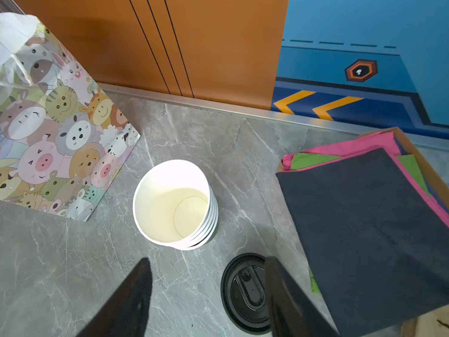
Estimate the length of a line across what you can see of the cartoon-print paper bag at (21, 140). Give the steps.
True size ≈ 22.0 cm
Edge pixels: (4, 200), (53, 35)
Size in the image = sqrt((53 - 4)^2 + (200 - 35)^2) = 172 px
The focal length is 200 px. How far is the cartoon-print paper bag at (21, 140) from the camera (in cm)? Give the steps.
Distance = focal length * true size / size in the image = 200 * 22.0 / 172 = 25.6 cm
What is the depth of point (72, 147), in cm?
33.7
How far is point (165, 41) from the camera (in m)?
0.420
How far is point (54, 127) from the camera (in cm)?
30.1
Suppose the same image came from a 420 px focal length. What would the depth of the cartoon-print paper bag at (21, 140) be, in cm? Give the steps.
Distance = focal length * true size / size in the image = 420 * 22.0 / 172 = 53.7 cm
